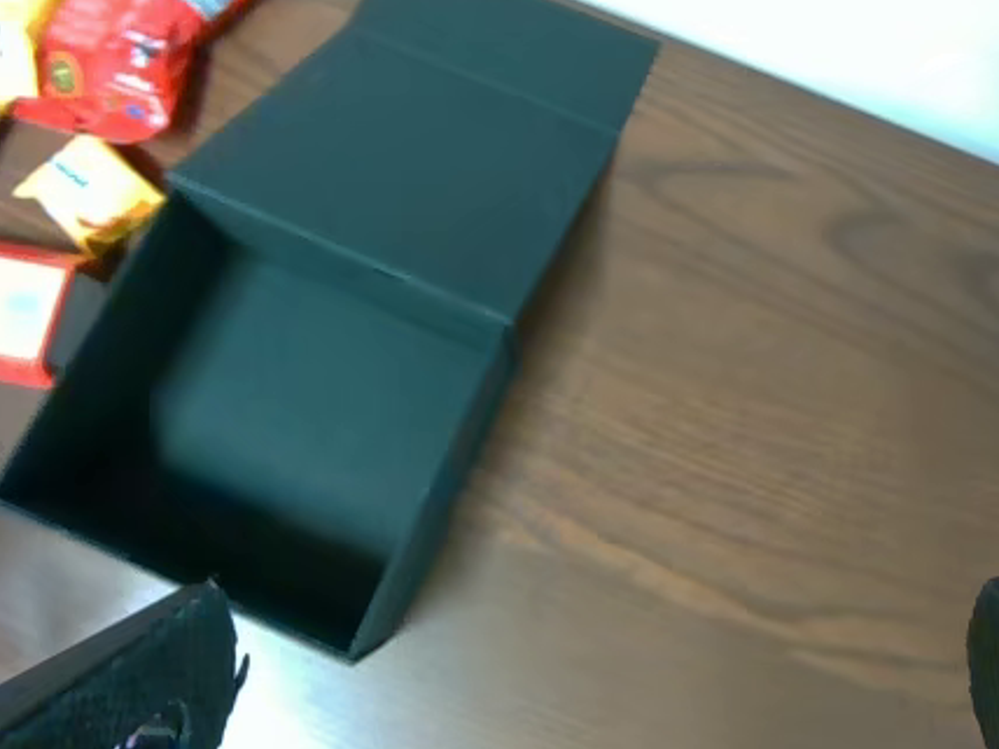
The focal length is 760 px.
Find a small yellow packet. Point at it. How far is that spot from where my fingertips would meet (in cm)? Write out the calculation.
Where the fingertips would meet: at (589, 640), depth ~ 9.5 cm
Small yellow packet: at (92, 192), depth ~ 45.3 cm
Forward = object depth - fingertip depth = 45.3 - 9.5 = 35.8 cm
Right of the fingertips ~ -30.1 cm
Down from the fingertips ~ -13.7 cm
Distance = sqrt(forward**2 + right**2 + down**2) = sqrt(35.8**2 + (-30.1)**2 + (-13.7)**2) = 48.7 cm
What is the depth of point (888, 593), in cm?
44.9
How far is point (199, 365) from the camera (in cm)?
45.8
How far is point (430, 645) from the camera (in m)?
0.430
